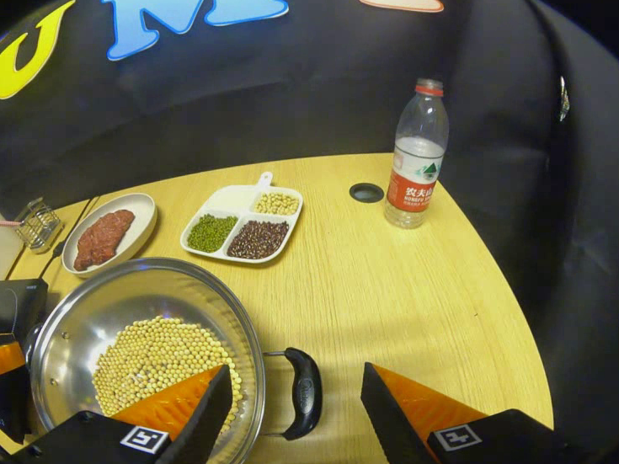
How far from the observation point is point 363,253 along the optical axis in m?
0.322

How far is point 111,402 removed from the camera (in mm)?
172

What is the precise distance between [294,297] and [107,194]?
22.20 inches

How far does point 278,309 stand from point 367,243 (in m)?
0.145

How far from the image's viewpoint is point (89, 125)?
394 mm

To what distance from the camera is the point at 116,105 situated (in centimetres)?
38.4

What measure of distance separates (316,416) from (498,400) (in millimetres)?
185

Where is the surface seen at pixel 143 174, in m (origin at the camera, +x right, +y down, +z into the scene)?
(-0.365, -0.156, 0.510)

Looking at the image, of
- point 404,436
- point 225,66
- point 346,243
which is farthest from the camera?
point 225,66

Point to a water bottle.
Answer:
(417,156)

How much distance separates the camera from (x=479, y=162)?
19.87 inches

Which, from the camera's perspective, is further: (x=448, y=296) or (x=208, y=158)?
(x=208, y=158)

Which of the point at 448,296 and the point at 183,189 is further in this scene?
the point at 183,189

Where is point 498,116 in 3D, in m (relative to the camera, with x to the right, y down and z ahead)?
(0.406, -0.295, 0.425)

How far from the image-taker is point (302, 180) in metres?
0.462

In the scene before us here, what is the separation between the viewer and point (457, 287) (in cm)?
27.2

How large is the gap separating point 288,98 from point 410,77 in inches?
9.43

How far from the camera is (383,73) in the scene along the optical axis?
41.1cm
